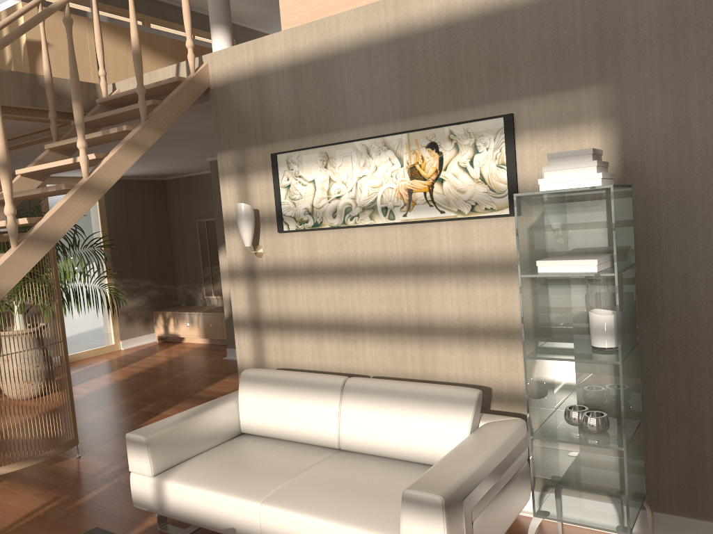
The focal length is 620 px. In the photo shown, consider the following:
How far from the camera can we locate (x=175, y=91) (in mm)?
3839

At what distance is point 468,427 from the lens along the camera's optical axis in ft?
9.01

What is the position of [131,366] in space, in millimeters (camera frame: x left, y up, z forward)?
(2713, -1204, 7438)

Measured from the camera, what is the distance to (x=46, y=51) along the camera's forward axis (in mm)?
4099

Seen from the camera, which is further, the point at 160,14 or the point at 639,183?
the point at 160,14

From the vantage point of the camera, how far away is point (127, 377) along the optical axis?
687 centimetres

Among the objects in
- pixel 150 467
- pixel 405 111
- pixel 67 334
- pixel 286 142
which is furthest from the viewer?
pixel 67 334

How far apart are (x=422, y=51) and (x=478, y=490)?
7.01 ft

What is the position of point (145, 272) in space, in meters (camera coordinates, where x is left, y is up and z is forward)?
(3.07, -0.08, 9.00)

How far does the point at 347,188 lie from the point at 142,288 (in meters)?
6.27

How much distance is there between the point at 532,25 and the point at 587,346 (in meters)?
1.50

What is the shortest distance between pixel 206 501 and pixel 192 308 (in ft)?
20.9

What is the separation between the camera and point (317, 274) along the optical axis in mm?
3722

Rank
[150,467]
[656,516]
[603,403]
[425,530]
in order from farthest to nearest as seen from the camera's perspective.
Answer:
1. [150,467]
2. [656,516]
3. [603,403]
4. [425,530]

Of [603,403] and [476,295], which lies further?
[476,295]

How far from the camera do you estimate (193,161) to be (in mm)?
7451

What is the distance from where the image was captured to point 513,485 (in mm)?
2689

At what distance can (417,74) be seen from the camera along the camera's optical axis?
3.22 meters

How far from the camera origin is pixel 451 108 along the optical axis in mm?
3131

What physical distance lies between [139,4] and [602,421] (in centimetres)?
899

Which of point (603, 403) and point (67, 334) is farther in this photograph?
point (67, 334)

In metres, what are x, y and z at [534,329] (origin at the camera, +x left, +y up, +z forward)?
(-0.72, -0.26, 2.50)

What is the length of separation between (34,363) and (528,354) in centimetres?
544
